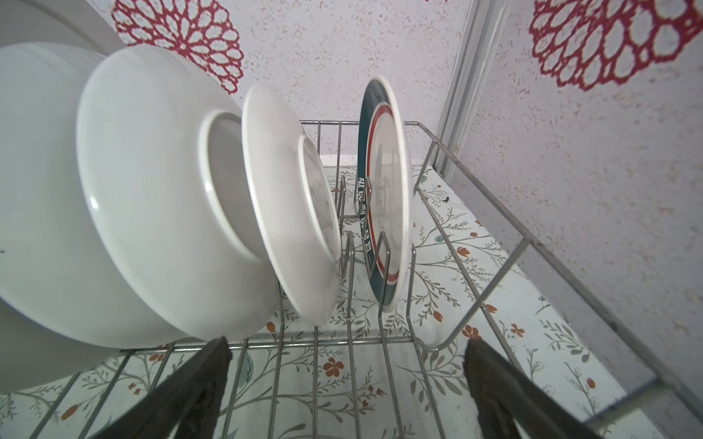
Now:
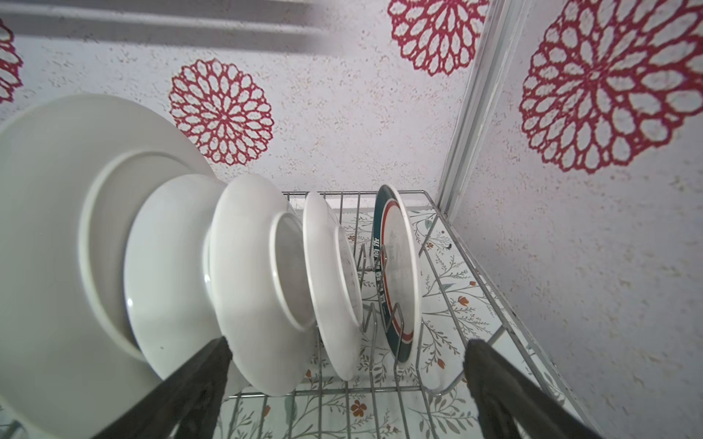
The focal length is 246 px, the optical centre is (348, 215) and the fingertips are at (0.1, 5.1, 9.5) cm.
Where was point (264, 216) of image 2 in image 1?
[190, 110]
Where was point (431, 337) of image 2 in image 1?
[426, 289]
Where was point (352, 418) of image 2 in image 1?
[324, 379]
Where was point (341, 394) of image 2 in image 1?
[312, 350]
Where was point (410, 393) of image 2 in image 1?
[399, 346]
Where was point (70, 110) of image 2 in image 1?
out of view
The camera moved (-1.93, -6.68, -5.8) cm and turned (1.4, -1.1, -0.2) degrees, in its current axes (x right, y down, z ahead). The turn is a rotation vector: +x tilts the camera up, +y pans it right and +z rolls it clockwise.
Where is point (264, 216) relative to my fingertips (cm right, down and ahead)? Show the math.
Match in image 1: (190, 110)
Lens distortion: small
Corrected for the turn = (190, 110) rotated by (-1.4, 1.1, 0.2) degrees = (198, 118)
Parallax in y = 118 - 216 = -98 px
Pixels from centre = 118 - 215 = -97 px
Depth = (focal length * move down - pixels from centre * move ahead) / parallax = (246 * (-6.68) - (-97) * (-5.8)) / (-98) = (-1643.28 - 562.6) / (-98) = -2205.88 / (-98) = 22.5 cm
Right of the camera = (x - centre x) * depth / focal length = (264 - 348) * 22.5 / 246 = -7.7 cm
Down from the camera = (y - centre y) * depth / focal length = (216 - 215) * 22.5 / 246 = 0.1 cm
Offset = (right, down, depth) - fingertips = (-7.7, 0.1, 22.5) - (0.1, 5.1, 9.5) = (-7.8, -5.0, 13.0) cm
Would closing now pinch that exact spot? no
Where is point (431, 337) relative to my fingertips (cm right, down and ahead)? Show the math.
Match in image 1: (426, 289)
Lens distortion: small, but non-square pixels can throw off triangulation
Depth by eye: about 31.6 cm
Right of the camera: about 10.7 cm
Down from the camera: about 14.7 cm
Offset = (right, down, depth) - fingertips = (10.7, 14.7, 31.6) - (0.1, 5.1, 9.5) = (10.6, 9.6, 22.1) cm
Would closing now pinch that exact spot? no
